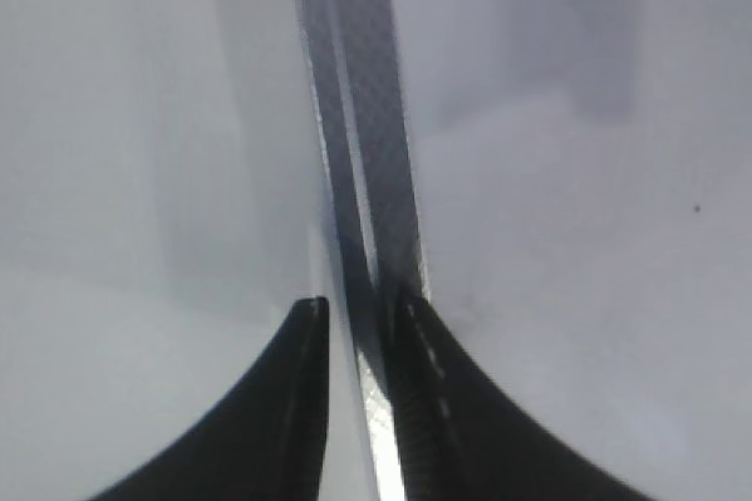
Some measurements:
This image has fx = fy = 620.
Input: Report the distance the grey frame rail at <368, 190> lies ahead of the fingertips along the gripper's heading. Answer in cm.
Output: That'd be 1.1 cm.
